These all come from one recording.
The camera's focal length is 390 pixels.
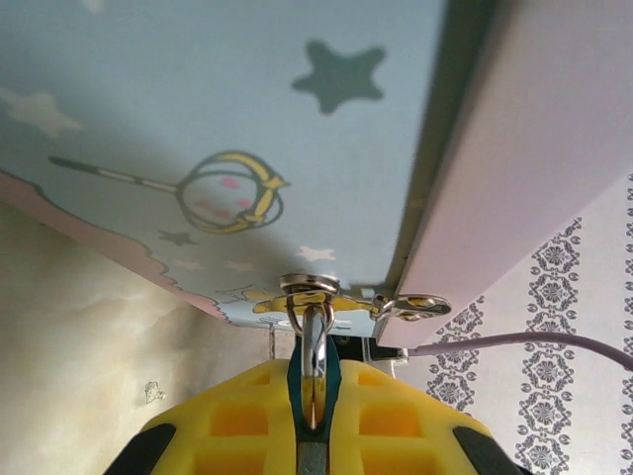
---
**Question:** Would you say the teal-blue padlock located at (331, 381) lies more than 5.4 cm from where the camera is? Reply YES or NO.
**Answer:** YES.

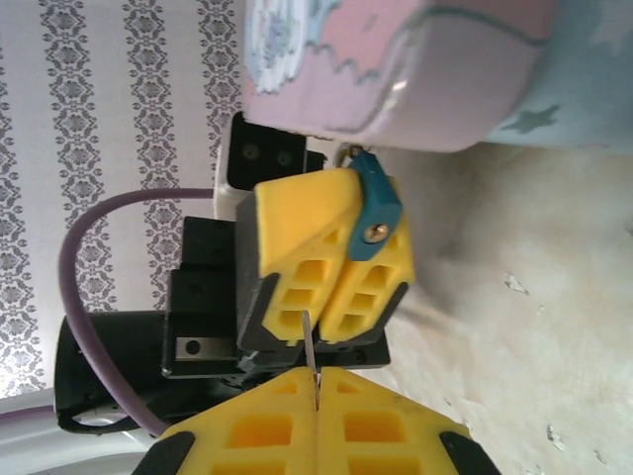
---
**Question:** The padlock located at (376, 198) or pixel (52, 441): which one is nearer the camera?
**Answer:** The padlock located at (376, 198).

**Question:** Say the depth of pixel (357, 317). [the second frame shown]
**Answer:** 15 cm.

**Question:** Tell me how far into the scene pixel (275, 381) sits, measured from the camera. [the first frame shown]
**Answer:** 8 cm.

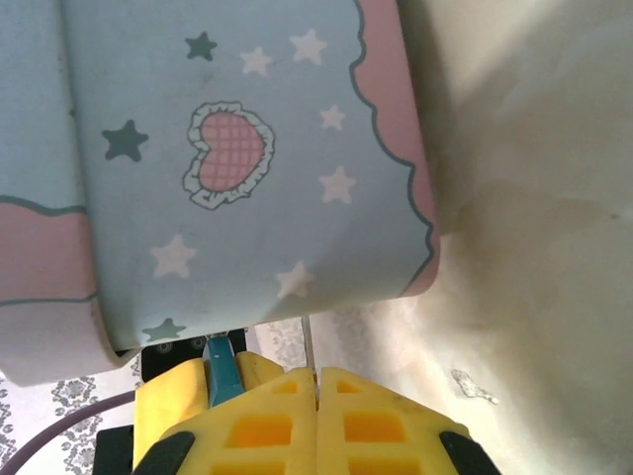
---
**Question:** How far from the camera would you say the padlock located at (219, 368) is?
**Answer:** 12 cm.

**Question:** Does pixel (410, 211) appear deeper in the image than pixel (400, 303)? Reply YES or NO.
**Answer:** NO.

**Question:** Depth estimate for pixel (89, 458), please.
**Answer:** 68 cm.

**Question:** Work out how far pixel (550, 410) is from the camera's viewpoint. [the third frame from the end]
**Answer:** 56 cm.

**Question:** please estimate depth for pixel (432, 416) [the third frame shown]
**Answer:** 7 cm.

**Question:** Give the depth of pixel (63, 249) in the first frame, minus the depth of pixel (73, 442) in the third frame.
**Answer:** -59 cm.

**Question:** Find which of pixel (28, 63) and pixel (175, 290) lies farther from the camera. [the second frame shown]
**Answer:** Pixel (28, 63).

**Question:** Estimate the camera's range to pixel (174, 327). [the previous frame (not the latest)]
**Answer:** 16 cm.

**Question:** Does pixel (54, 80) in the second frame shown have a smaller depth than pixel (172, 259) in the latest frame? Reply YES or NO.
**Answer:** NO.

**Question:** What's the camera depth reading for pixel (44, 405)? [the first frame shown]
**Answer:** 9 cm.

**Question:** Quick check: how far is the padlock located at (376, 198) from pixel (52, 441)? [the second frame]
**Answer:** 30 cm.

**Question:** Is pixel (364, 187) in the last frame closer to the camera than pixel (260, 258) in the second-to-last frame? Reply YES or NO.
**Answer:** YES.

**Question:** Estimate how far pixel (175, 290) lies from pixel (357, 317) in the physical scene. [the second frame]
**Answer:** 8 cm.

